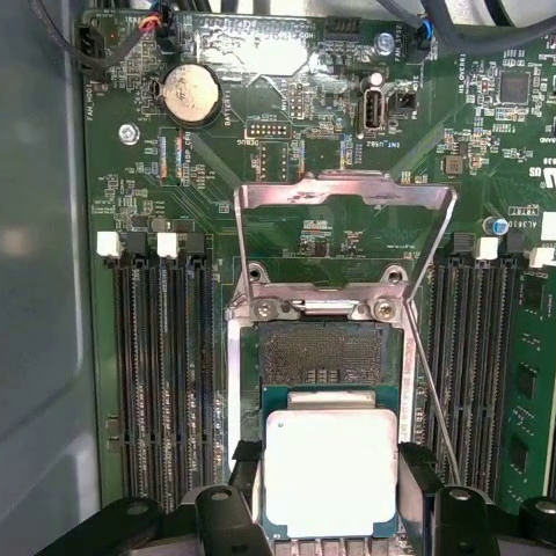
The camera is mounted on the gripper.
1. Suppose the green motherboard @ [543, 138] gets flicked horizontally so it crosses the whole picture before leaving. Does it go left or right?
Left
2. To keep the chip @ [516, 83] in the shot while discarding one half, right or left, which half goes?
Left
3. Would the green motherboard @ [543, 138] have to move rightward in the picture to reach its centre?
No
